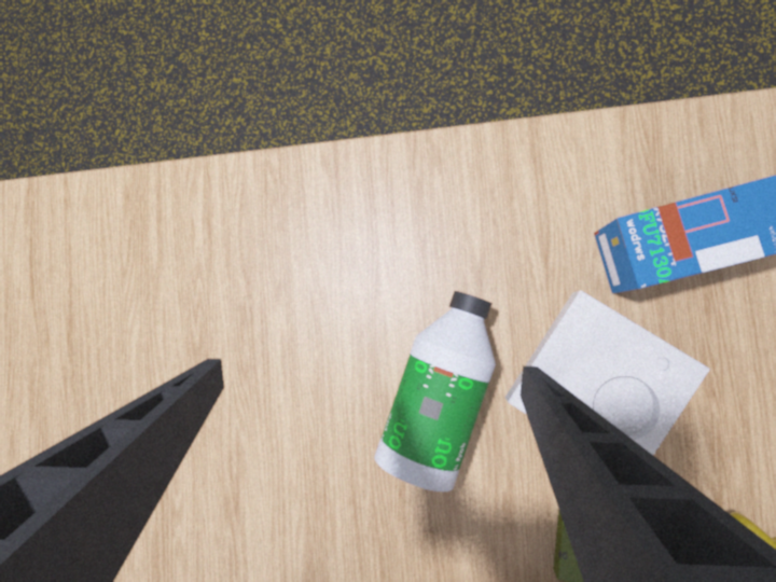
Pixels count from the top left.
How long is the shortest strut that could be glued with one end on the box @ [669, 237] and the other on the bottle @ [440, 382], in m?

0.094

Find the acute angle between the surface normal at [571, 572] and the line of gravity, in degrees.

0

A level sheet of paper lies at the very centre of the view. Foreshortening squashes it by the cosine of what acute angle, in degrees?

8

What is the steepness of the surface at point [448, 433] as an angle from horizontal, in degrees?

27

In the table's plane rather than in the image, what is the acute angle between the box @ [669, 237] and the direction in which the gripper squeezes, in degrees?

16

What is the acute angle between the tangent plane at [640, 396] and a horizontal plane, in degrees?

0

